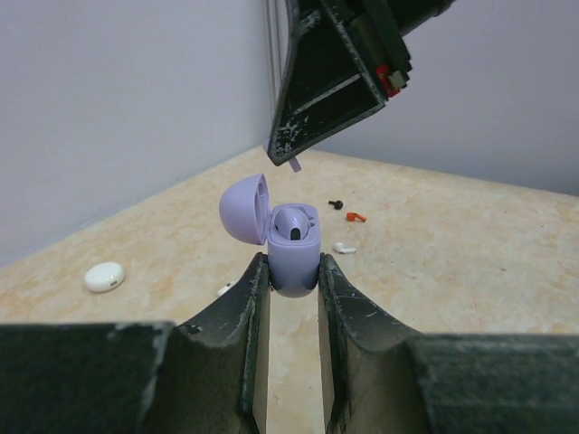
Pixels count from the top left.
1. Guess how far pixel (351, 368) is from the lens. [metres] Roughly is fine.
Maybe 0.07 m.
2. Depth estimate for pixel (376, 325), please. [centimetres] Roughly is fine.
I'd say 8 cm.
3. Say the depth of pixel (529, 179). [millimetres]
That's 693 mm.
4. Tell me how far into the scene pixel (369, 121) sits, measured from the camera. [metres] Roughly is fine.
I'd say 0.83 m.
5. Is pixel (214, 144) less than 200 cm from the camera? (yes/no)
yes
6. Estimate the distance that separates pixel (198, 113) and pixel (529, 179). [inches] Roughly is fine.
About 27 in apart.
